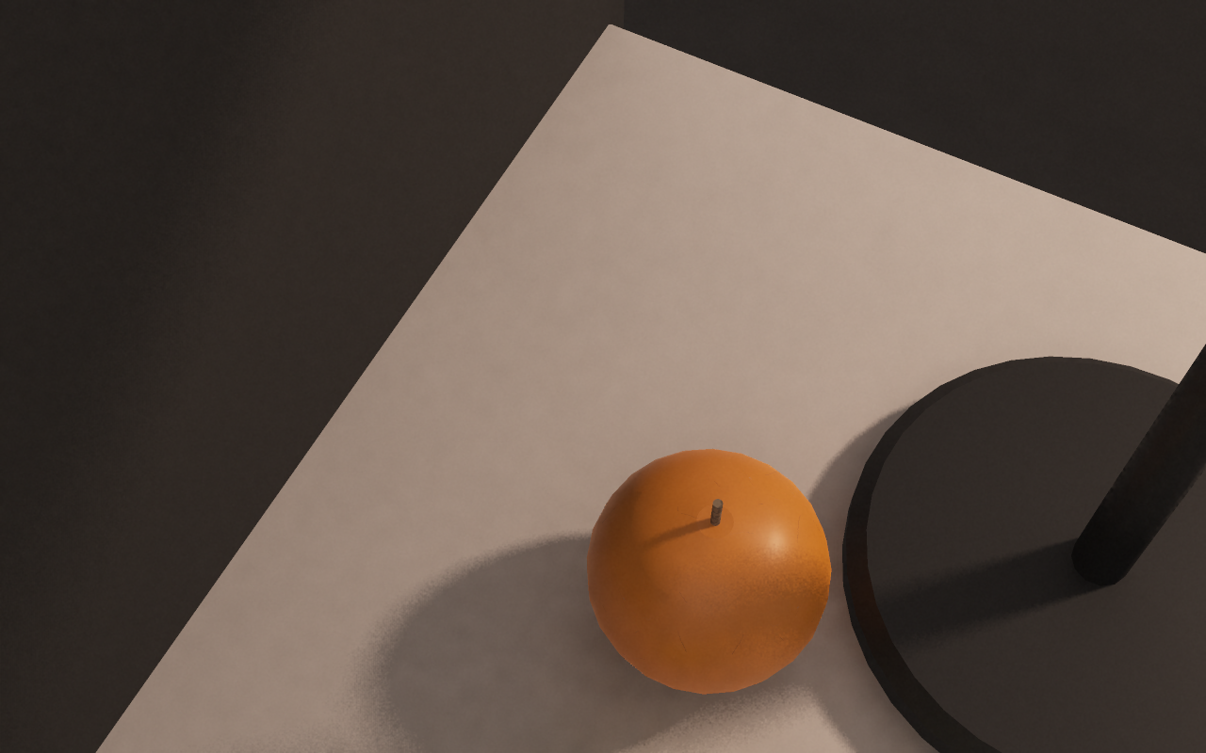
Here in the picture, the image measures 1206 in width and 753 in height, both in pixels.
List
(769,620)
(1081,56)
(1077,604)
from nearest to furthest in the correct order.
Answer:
(769,620), (1077,604), (1081,56)

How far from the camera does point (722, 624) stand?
0.376 m

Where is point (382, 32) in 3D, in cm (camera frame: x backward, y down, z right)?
(-39.1, -8.8, -5.7)

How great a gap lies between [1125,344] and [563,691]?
208mm

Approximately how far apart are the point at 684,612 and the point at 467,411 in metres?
0.118

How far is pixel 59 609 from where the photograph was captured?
362mm

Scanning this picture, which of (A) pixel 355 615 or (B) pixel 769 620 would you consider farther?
(A) pixel 355 615

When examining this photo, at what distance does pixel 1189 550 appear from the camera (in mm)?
422

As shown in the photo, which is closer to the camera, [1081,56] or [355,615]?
[355,615]

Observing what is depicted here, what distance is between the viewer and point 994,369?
1.490 ft

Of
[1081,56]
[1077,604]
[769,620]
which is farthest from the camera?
[1081,56]

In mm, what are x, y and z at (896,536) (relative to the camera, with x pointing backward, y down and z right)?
(-424, 45, 82)

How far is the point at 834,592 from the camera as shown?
17.11 inches

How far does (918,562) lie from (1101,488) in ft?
0.194

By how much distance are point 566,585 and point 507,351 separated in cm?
8.1

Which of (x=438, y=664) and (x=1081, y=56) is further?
(x=1081, y=56)

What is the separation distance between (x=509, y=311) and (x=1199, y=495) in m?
0.213

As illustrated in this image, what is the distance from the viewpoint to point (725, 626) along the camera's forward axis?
37.6 centimetres

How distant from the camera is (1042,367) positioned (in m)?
0.452

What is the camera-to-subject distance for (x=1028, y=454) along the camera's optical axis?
43.7cm

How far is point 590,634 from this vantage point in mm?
428

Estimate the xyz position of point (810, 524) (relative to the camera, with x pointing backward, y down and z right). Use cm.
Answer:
(-39.2, 3.8, 5.3)

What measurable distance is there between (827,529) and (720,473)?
2.69 inches
